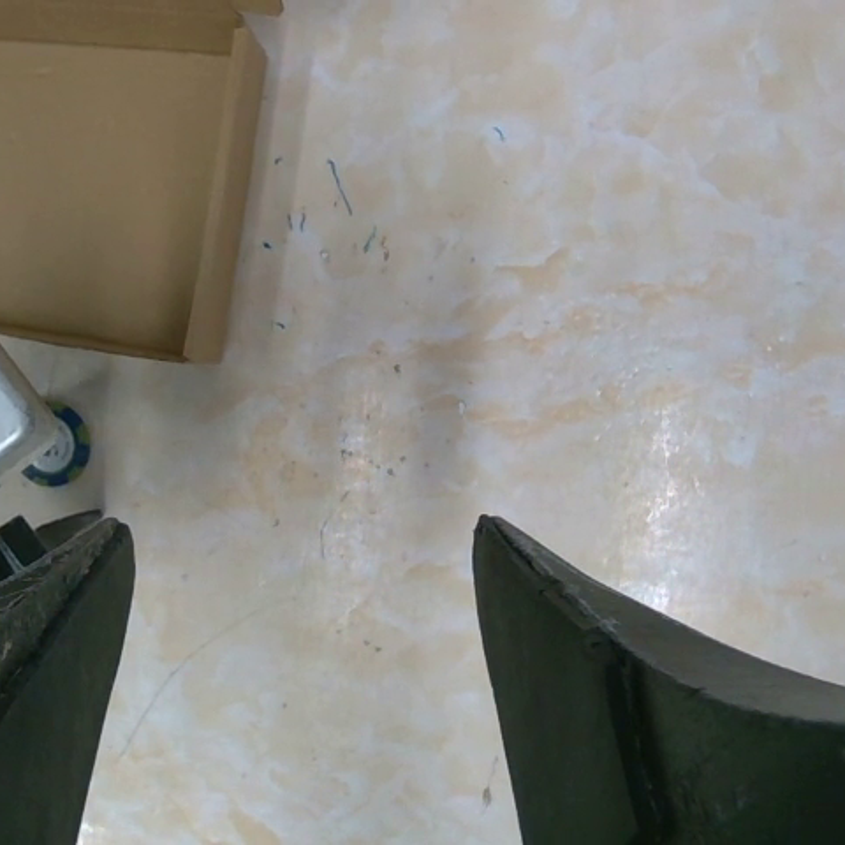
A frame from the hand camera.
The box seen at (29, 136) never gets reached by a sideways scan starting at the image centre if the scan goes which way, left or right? right
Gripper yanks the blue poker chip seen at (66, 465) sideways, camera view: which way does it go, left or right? right
